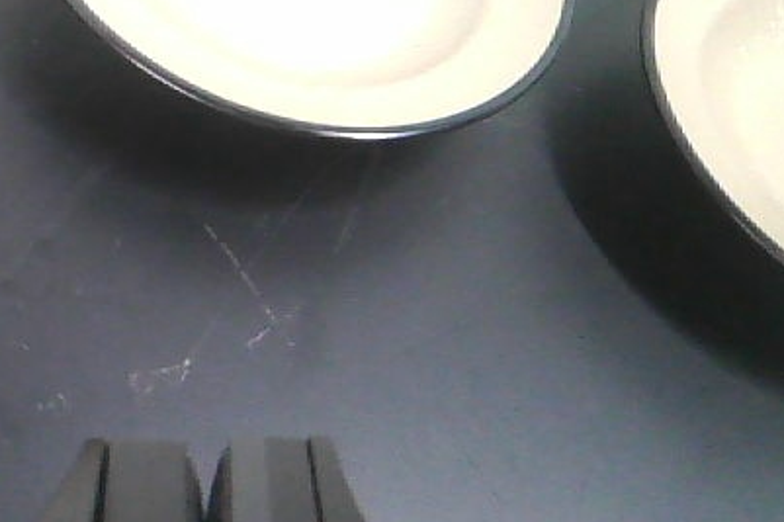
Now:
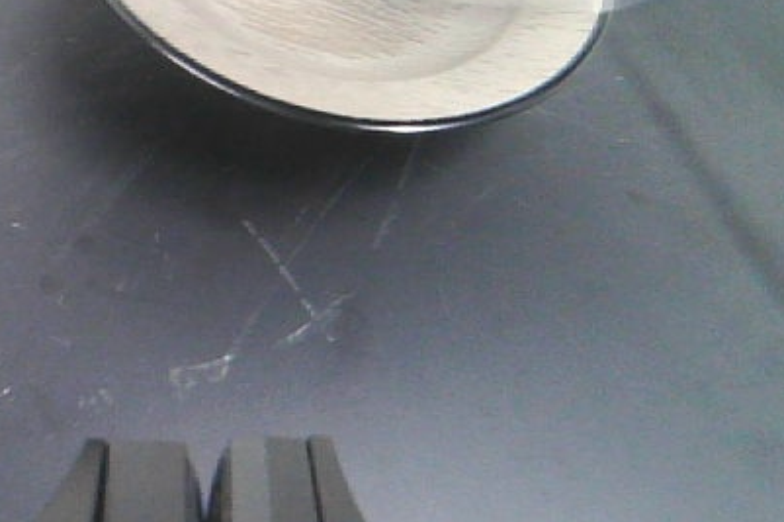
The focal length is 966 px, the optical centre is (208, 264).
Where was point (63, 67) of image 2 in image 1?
[25, 70]
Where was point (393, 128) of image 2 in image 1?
[356, 134]
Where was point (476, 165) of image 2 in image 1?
[434, 173]
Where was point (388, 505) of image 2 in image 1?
hidden
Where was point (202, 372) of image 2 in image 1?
[161, 377]
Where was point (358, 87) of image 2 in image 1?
[319, 94]
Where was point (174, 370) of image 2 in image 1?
[133, 374]
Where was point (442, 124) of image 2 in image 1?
[405, 131]
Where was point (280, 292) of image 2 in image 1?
[240, 297]
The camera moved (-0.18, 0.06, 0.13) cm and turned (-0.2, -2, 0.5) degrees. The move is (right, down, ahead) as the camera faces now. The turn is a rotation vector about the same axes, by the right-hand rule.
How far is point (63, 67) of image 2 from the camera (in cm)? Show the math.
In image 1: (25, 70)
Lens distortion: small
With the camera's turn undone = (25, 70) rotated by (0.2, 2, -0.5) degrees = (58, 69)
Disparity in x = 58 - 63 = -5 px, too small to triangulate
Estimated depth ≈ 38.2 cm
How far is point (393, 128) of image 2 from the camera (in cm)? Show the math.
In image 1: (356, 134)
Lens distortion: small
With the camera's turn undone = (356, 134) rotated by (0.2, 2, -0.5) degrees = (390, 128)
Disparity in x = 390 - 393 = -3 px, too small to triangulate
Estimated depth ≈ 33.0 cm
